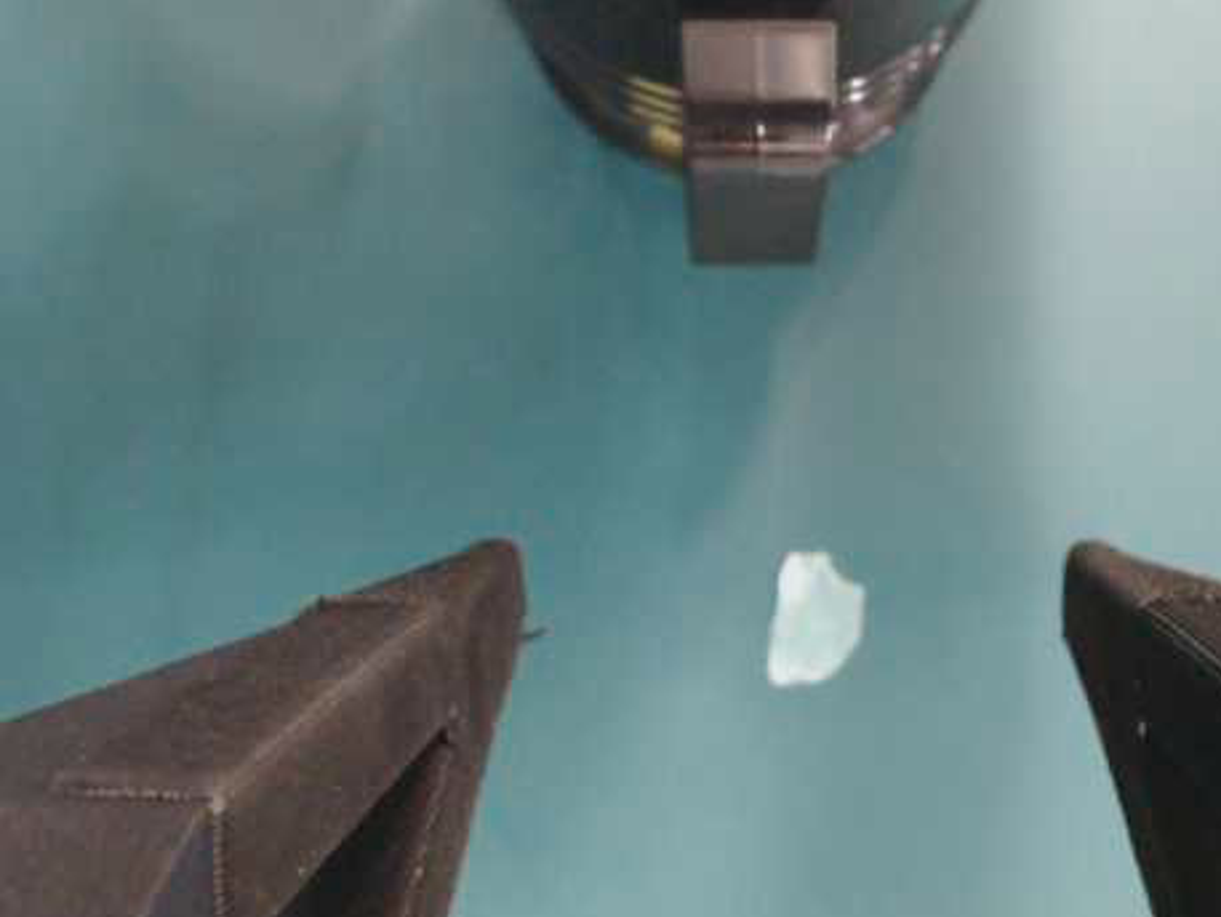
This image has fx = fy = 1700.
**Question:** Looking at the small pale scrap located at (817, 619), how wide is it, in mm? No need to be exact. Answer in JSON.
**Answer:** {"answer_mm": 13}

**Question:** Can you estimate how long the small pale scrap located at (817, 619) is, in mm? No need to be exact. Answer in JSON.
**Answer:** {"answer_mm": 18}

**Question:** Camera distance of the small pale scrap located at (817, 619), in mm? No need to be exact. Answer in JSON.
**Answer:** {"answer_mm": 229}

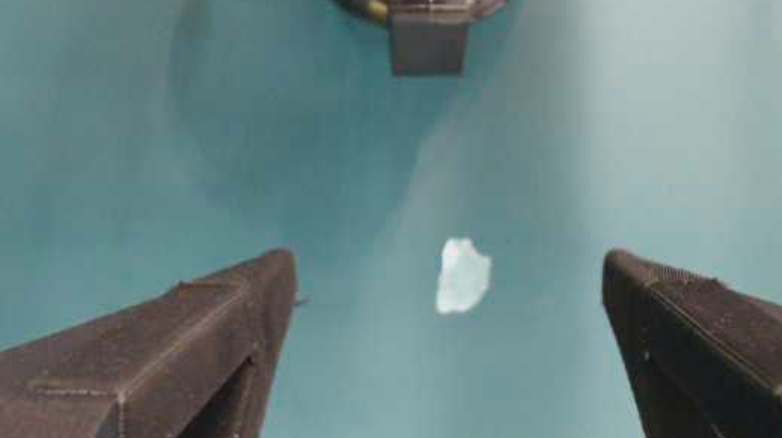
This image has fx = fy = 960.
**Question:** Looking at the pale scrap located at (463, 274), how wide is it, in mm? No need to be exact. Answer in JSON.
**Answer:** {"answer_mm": 12}

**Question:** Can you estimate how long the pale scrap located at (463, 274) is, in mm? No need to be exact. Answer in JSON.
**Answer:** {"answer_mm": 19}

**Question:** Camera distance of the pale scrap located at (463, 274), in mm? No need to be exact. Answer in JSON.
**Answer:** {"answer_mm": 230}

